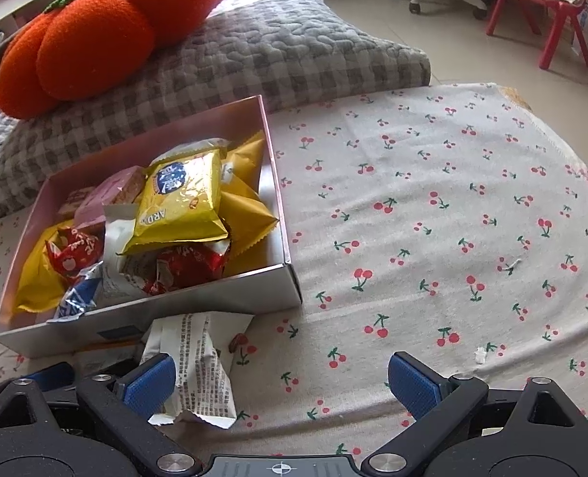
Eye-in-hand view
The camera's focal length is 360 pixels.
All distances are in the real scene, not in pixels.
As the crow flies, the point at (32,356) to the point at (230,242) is 211 millimetres.
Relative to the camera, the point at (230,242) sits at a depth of 197 millimetres.
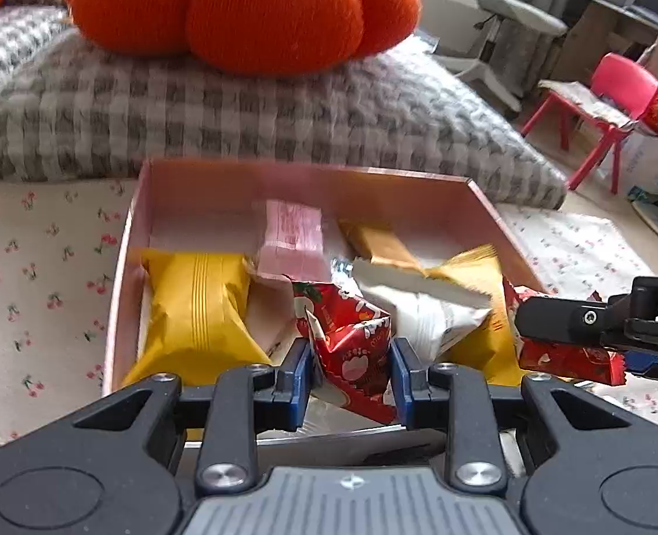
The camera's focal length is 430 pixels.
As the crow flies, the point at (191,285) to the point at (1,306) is 136 millimetres.
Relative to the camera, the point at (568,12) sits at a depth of 1660 millimetres.
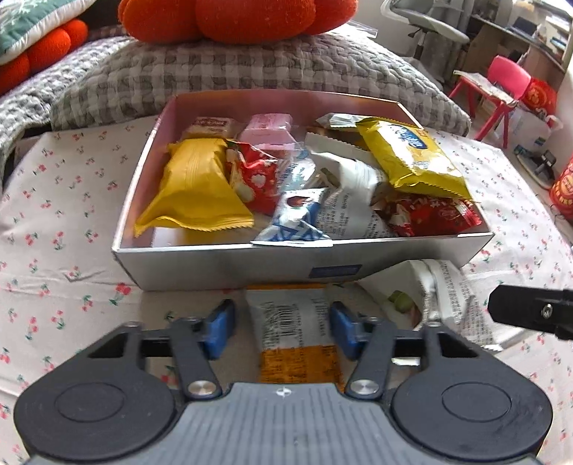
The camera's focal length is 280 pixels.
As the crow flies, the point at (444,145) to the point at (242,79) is 277 millimetres.
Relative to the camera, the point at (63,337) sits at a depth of 129 millimetres.
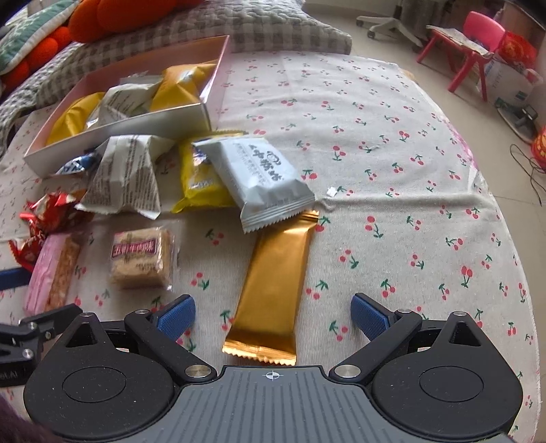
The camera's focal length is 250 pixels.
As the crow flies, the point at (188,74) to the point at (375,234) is 226 millimetres.
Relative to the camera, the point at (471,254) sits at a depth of 162 millimetres.
